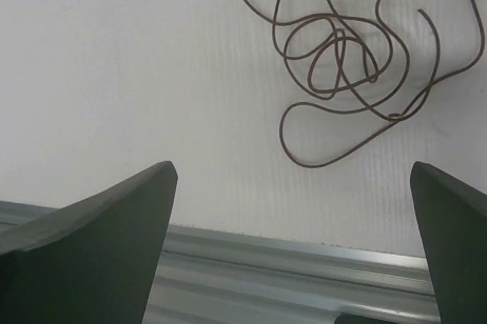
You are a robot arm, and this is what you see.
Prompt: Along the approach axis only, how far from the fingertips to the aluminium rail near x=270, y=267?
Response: 2.5 cm or so.

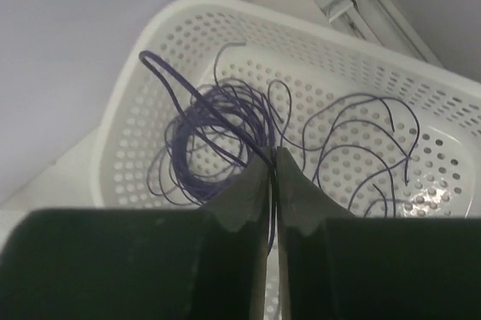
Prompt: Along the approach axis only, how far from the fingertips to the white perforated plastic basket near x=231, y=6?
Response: 18.7 cm or so.

